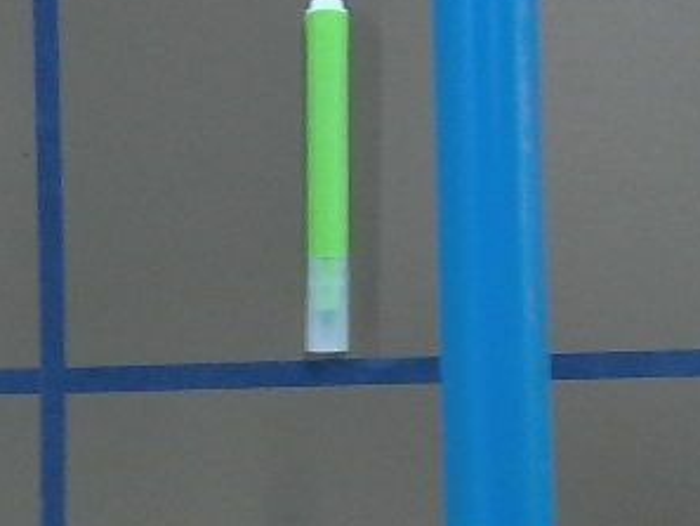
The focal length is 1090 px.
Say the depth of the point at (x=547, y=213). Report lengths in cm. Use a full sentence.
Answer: Seen from the camera, the point at (x=547, y=213) lies at a depth of 39.5 cm.
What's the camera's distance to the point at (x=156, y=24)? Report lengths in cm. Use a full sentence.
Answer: The range from the camera to the point at (x=156, y=24) is 41.5 cm.
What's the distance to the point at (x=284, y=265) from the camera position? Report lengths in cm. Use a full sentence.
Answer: From the lens, the point at (x=284, y=265) is about 40.7 cm away.
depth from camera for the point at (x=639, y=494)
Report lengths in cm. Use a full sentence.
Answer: The z-distance from the camera to the point at (x=639, y=494) is 39.2 cm.
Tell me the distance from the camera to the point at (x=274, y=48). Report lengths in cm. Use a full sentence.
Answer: In camera coordinates, the point at (x=274, y=48) has a depth of 40.7 cm.
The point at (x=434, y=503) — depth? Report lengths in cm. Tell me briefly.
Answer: The depth at the point at (x=434, y=503) is 40.1 cm.
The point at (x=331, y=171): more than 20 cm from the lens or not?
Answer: yes
